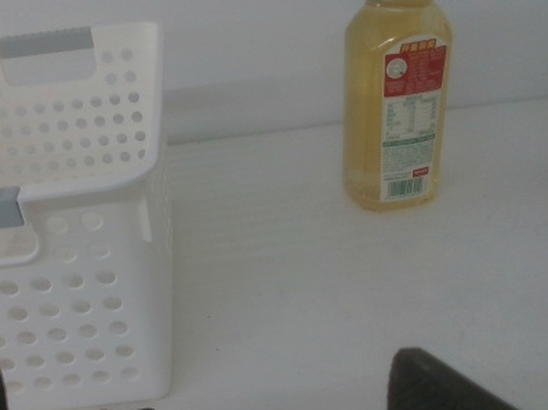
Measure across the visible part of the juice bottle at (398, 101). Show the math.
Real size ≈ 6.4 cm
Edge pixels: (345, 100), (446, 102)
Size in pixels = sqrt((446 - 345)^2 + (102 - 100)^2) = 101 px
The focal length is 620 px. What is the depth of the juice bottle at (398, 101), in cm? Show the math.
Distance from the camera = focal length * real size / size in pixels = 620 * 6.4 / 101 = 39.3 cm
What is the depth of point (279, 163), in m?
0.571
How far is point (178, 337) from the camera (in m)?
0.380
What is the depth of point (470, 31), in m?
0.584
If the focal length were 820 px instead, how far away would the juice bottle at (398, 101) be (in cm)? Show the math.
Distance from the camera = focal length * real size / size in pixels = 820 * 6.4 / 101 = 52.0 cm
